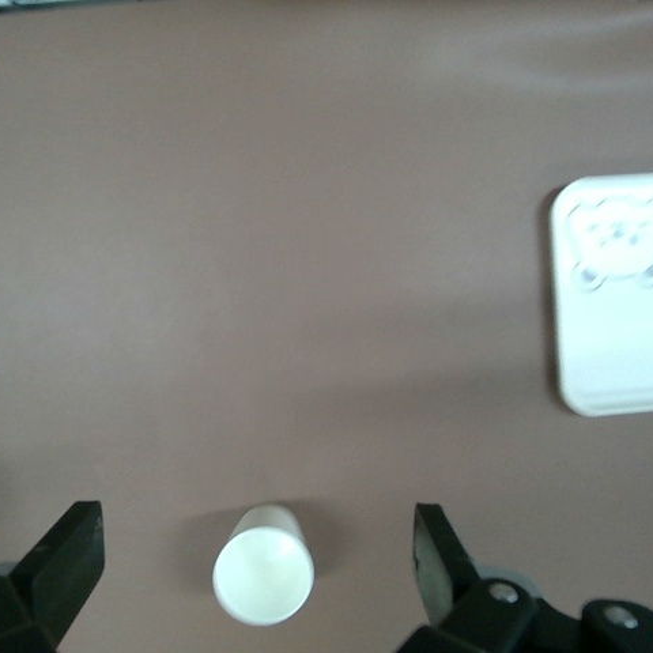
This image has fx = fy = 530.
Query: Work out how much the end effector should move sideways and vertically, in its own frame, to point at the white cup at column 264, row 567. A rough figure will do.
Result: Move 0.01 m left and 0.15 m down.
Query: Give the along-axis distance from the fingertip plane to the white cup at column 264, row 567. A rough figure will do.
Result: 0.24 m or so.
